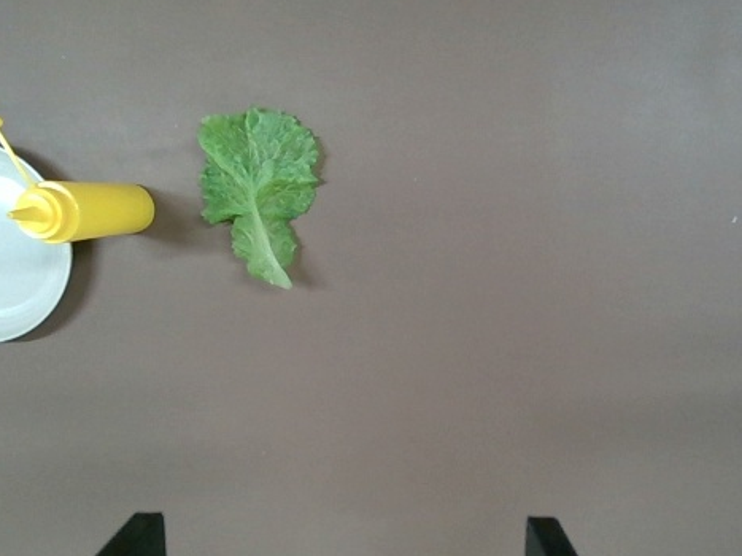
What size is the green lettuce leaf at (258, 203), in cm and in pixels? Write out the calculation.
True size ≈ 15.6 cm
Opposite edges: (258, 108), (258, 277)
Size in pixels = 277 − 108 = 169 px
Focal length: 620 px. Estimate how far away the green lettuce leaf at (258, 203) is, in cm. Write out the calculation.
Depth = focal length × true size / size in pixels = 620 × 15.6 / 169 = 57.2 cm
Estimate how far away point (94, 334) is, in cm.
62.5
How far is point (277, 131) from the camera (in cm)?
57.1
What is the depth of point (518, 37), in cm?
55.3
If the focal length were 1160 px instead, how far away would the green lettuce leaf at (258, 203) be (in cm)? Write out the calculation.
Depth = focal length × true size / size in pixels = 1160 × 15.6 / 169 = 107.1 cm
